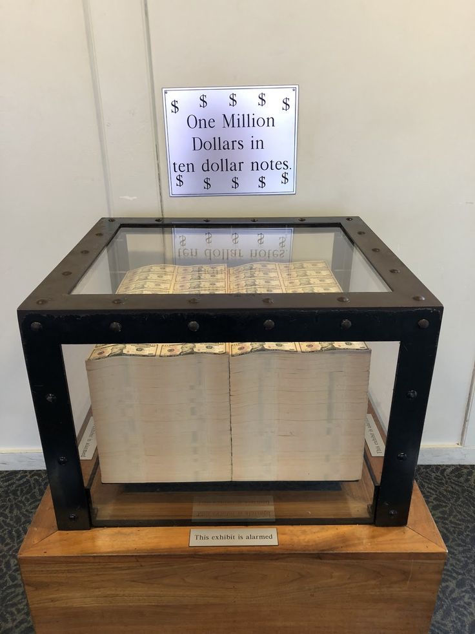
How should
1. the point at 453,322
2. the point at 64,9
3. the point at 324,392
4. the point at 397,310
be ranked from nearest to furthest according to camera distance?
the point at 397,310
the point at 324,392
the point at 64,9
the point at 453,322

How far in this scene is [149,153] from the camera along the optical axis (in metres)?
1.09

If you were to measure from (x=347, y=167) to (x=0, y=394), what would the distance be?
3.45 ft

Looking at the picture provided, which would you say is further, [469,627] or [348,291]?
[469,627]

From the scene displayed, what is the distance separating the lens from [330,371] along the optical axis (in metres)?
0.71

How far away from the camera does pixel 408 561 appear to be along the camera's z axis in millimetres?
725

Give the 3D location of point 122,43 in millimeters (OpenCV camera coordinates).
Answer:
(-225, -536, 1006)

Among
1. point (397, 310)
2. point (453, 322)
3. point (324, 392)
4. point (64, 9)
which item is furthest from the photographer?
point (453, 322)

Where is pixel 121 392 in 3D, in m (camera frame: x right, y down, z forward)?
(-0.16, 0.11, 0.72)

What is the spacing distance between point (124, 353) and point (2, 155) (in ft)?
2.19

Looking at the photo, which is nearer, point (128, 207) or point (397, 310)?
point (397, 310)

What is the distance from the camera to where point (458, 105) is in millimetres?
1066

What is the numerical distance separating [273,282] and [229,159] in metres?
0.42

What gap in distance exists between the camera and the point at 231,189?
111 cm

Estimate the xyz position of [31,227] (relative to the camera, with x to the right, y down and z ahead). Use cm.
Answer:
(-47, -21, 117)

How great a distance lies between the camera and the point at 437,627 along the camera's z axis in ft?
3.53

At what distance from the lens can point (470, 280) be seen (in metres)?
1.24

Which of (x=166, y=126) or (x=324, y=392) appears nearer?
(x=324, y=392)

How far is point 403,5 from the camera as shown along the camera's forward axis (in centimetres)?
98

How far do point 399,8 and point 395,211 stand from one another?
39 cm

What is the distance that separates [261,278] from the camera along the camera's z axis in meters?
0.80

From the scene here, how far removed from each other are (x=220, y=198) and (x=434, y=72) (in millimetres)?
502

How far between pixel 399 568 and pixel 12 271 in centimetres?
102
